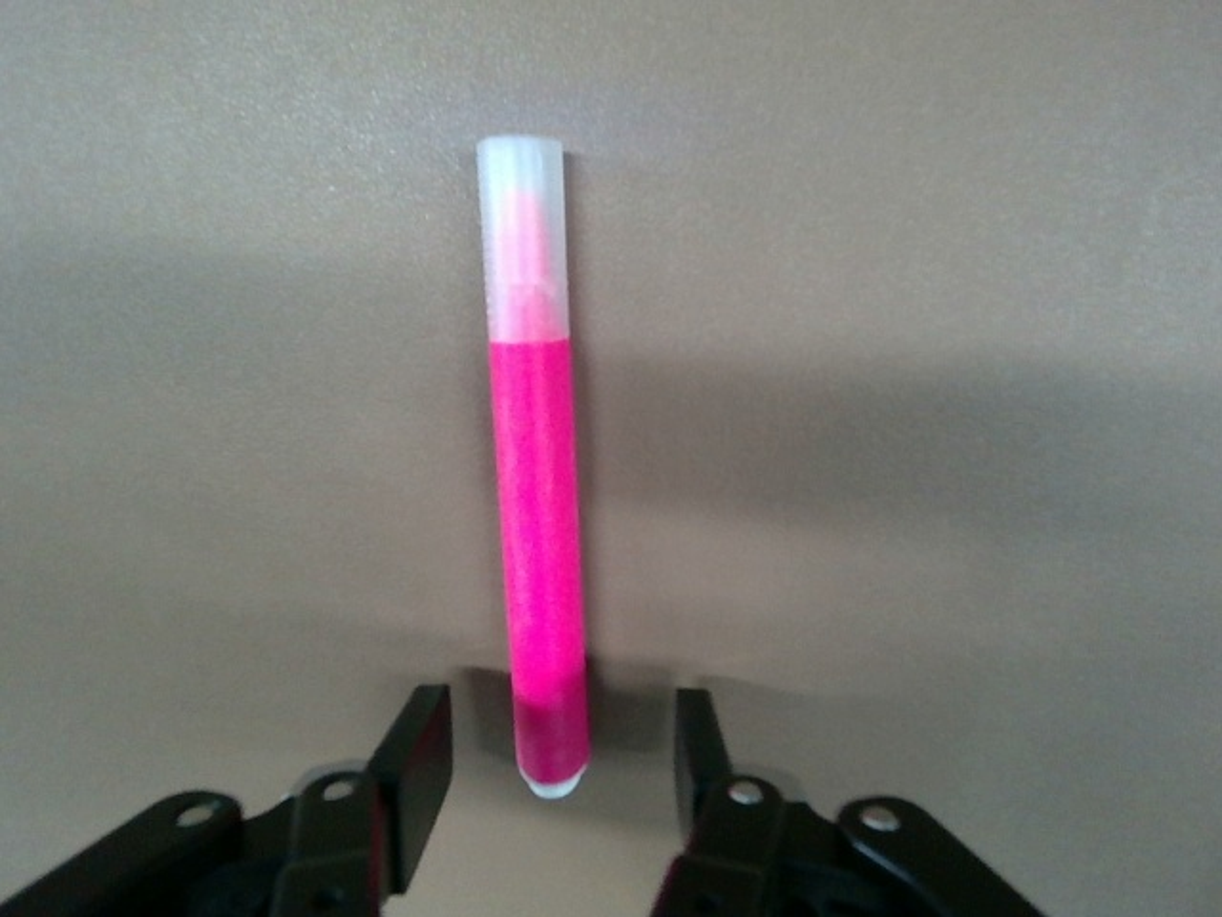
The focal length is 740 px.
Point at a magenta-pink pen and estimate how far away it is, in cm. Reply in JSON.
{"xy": [520, 167], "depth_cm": 12.8}
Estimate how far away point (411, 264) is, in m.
0.143
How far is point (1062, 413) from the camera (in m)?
0.141
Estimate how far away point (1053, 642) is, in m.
0.152
